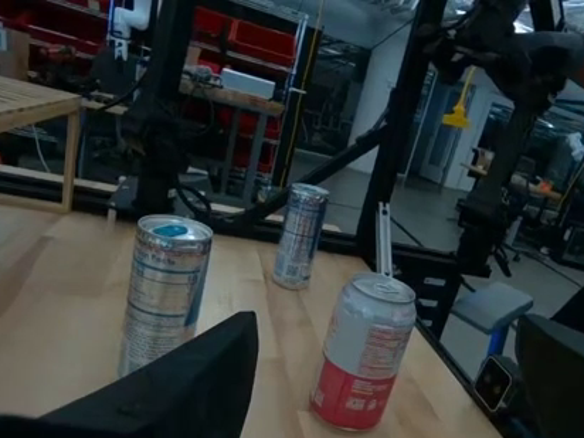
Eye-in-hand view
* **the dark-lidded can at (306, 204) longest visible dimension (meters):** 0.142
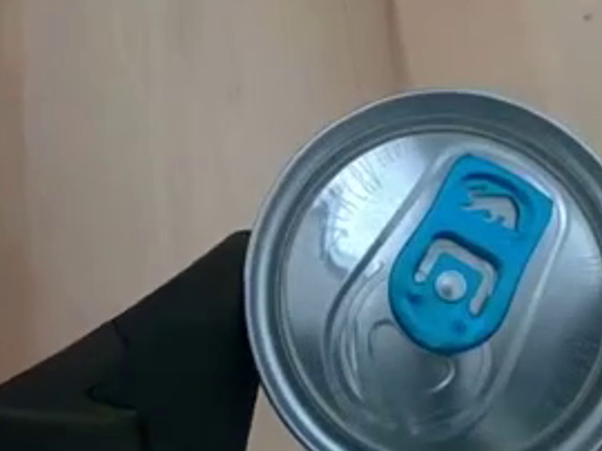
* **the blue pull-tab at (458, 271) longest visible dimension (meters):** 0.024
